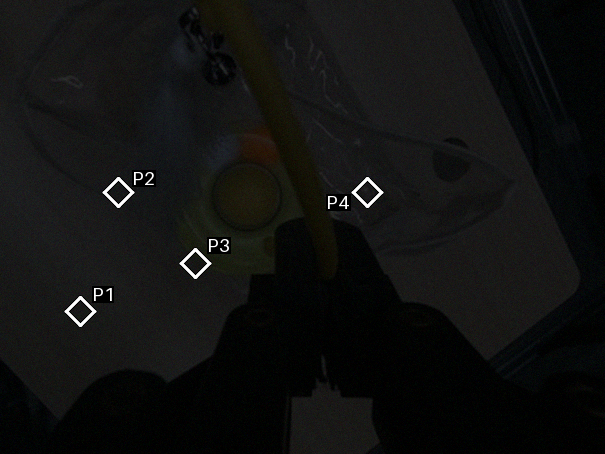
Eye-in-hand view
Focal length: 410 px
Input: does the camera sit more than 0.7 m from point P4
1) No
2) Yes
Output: 1
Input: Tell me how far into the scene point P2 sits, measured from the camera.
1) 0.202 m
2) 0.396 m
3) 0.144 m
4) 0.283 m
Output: 2
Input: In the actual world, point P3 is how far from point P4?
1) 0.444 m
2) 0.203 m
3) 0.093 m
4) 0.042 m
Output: 2
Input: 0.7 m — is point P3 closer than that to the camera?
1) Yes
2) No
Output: 1
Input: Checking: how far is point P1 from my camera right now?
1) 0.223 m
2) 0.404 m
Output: 2
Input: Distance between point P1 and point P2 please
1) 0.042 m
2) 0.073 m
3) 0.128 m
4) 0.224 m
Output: 3
